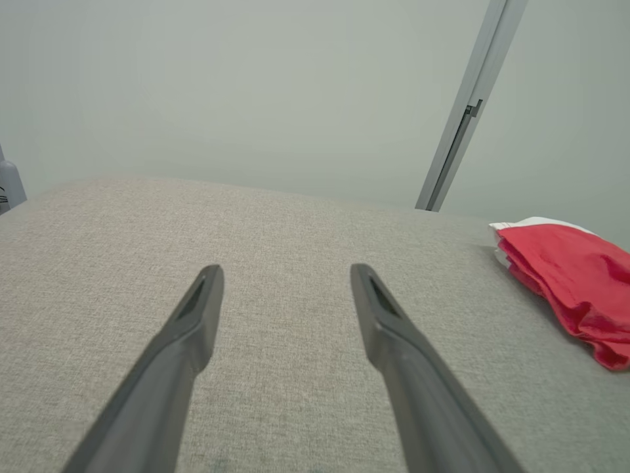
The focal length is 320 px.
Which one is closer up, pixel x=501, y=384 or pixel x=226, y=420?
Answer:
pixel x=226, y=420
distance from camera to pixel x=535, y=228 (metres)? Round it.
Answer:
0.34 m
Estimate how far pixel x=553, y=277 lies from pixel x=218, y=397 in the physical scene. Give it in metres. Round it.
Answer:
0.29 m
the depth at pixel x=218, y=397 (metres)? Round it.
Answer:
0.17 m
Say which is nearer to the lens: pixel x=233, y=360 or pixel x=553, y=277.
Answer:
pixel x=233, y=360
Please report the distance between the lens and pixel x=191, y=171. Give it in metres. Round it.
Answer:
0.73 m
